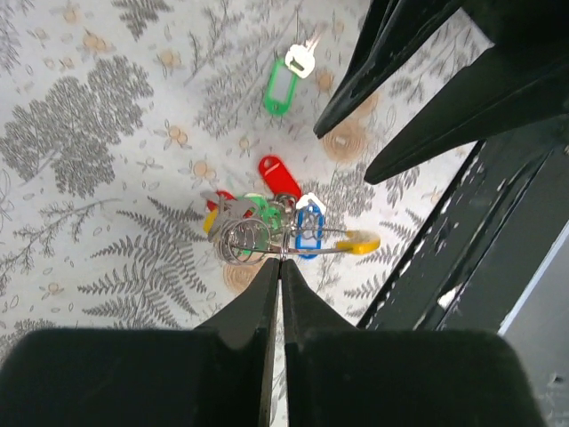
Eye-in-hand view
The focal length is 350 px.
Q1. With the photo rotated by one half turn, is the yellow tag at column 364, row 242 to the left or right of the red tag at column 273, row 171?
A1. Left

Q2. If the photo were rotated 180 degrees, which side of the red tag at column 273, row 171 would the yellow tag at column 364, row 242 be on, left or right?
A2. Left

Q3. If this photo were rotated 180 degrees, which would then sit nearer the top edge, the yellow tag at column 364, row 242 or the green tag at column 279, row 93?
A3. The yellow tag

